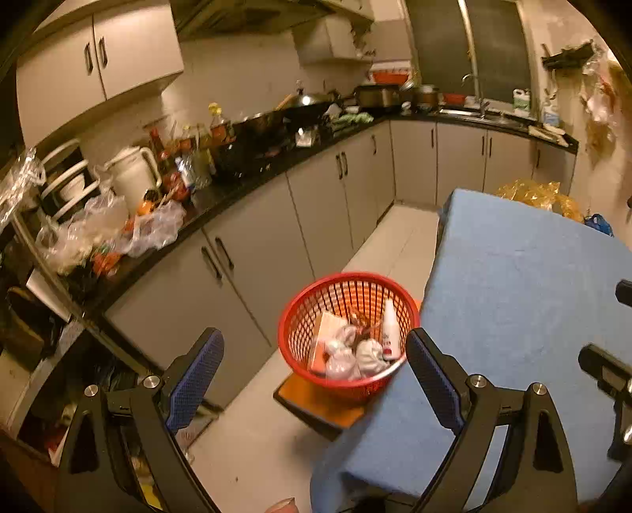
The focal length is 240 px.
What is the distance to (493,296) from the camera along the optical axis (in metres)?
0.315

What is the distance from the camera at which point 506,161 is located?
1.155 m

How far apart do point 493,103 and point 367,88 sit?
45.78 inches

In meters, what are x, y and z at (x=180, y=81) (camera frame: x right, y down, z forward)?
(-0.661, -0.889, 0.806)

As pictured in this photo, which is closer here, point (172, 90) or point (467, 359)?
point (467, 359)

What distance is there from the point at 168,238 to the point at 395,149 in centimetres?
170.0

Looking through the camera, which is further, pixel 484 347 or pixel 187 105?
pixel 187 105

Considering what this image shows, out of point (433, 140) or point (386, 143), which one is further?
point (386, 143)

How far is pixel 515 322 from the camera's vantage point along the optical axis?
26.8cm

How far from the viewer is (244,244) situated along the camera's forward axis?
2.672ft

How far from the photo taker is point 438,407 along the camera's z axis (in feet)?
0.237

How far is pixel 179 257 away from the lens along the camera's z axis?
622 millimetres

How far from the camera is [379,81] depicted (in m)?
1.579

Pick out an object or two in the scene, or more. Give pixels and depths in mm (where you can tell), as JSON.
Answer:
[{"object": "blue-covered table", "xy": [525, 284]}, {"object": "orange carton", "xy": [324, 336], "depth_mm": 380}, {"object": "orange stool", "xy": [316, 407], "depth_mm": 415}, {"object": "red mesh basket", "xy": [294, 328]}, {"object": "small white bottle", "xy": [389, 328], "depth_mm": 364}]

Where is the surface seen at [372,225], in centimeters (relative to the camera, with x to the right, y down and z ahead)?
(42.0, -26.2, 170.5)

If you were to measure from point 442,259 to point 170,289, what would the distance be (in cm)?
69.4

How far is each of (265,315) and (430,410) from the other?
85.8 cm

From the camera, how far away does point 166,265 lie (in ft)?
1.936
